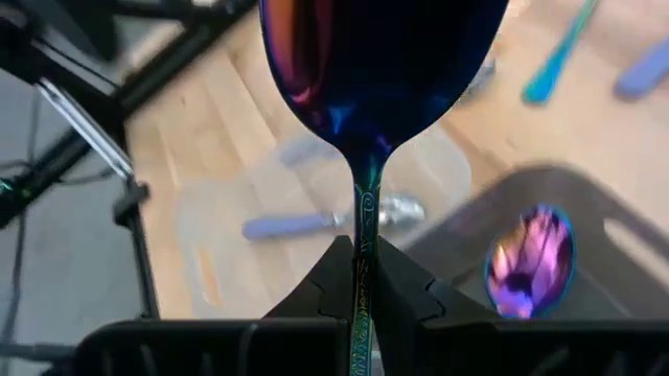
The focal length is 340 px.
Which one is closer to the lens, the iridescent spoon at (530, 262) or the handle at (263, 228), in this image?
the iridescent spoon
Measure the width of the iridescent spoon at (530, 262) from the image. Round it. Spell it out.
six centimetres
